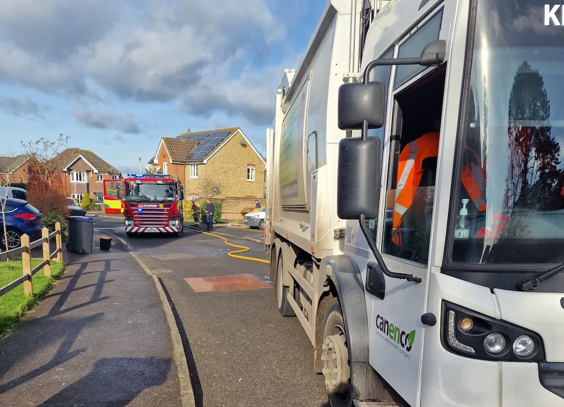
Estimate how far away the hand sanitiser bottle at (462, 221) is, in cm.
197.6
